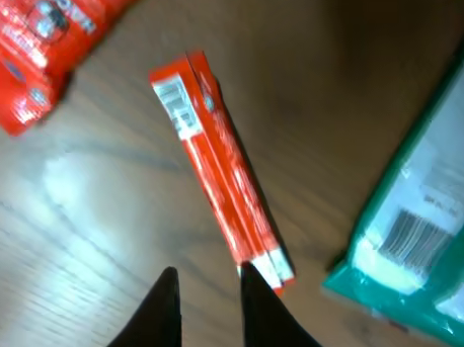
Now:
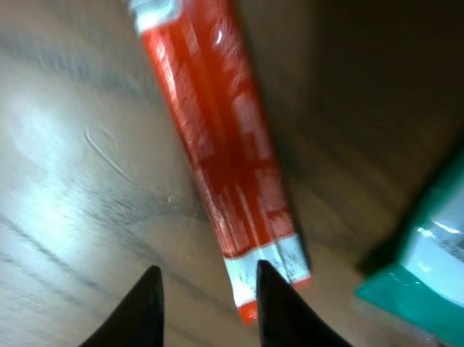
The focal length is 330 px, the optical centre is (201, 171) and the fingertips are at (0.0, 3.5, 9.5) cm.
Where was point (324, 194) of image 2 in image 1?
[295, 220]
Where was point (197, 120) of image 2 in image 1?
[213, 183]
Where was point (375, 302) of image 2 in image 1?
[338, 291]
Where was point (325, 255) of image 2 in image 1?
[302, 261]
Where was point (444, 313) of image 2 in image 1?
[387, 296]
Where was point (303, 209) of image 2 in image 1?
[283, 231]
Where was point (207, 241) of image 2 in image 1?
[224, 256]
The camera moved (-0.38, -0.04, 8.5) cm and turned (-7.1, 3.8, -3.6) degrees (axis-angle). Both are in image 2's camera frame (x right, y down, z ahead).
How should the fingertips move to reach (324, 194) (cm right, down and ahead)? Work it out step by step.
In image 1: (295, 220)
Lens distortion: small
Corrected for the turn = (295, 220) rotated by (7.1, -3.8, 3.6) degrees = (269, 183)
Disparity in x = 269 − 324 = -55 px
Pixels from centre = 269 − 201 = 68 px
Depth = (focal length × move right − pixels from centre × move ahead) ÷ disparity = (330 × (-0.38) − 68 × 8.5) ÷ (-55) = (-125.4 − 578) ÷ (-55) = -703.4 ÷ (-55) = 12.8 cm
Right of the camera = (x − centre x) × depth ÷ focal length = (324 − 201) × 12.8 ÷ 330 = 4.8 cm
Down from the camera = (y − centre y) × depth ÷ focal length = (194 − 171) × 12.8 ÷ 330 = 0.9 cm
Offset = (right, down, depth) − fingertips = (4.8, 0.9, 12.8) − (0.0, 3.5, 9.5) = (4.8, -2.6, 3.3) cm
Would closing now pinch that exact spot? no
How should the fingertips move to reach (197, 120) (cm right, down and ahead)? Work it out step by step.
In image 1: (213, 183)
Lens distortion: small
Corrected for the turn = (213, 183) rotated by (7.1, -3.8, 3.6) degrees = (192, 142)
Disparity in y = 142 − 120 = 22 px
Pixels from centre = 142 − 171 = -29 px
Depth = (focal length × move down − pixels from centre × move ahead) ÷ disparity = (330 × (-0.04) − (-29) × 8.5) ÷ 22 = (-13.2 − (-246.5)) ÷ 22 = 233.3 ÷ 22 = 10.6 cm
Right of the camera = (x − centre x) × depth ÷ focal length = (197 − 201) × 10.6 ÷ 330 = -0.1 cm
Down from the camera = (y − centre y) × depth ÷ focal length = (120 − 171) × 10.6 ÷ 330 = -1.6 cm
Offset = (right, down, depth) − fingertips = (-0.1, -1.6, 10.6) − (0.0, 3.5, 9.5) = (-0.1, -5.1, 1.1) cm
Would closing now pinch that exact spot? no
